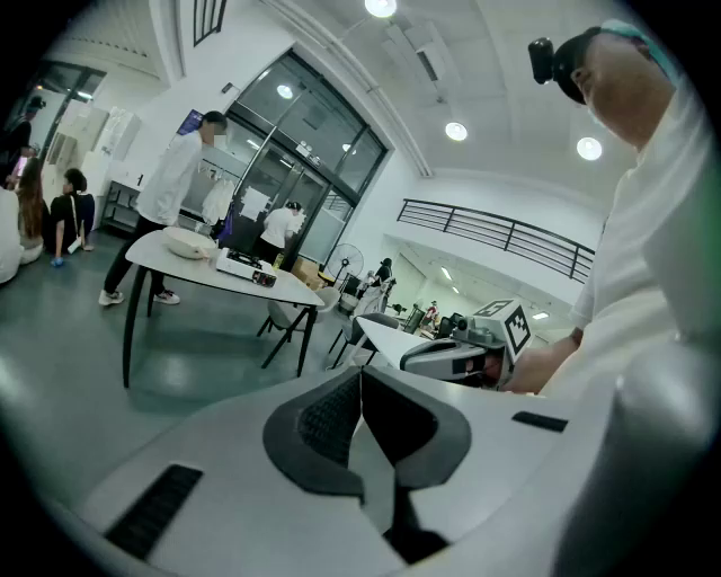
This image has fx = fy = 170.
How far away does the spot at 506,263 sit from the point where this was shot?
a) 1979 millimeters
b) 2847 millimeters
b

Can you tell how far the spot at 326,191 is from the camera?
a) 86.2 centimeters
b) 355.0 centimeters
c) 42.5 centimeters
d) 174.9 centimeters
b

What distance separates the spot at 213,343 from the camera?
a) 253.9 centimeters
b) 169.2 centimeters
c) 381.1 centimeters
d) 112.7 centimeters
d

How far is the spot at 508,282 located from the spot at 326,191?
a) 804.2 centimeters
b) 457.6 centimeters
b

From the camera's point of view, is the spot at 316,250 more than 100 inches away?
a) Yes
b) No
a

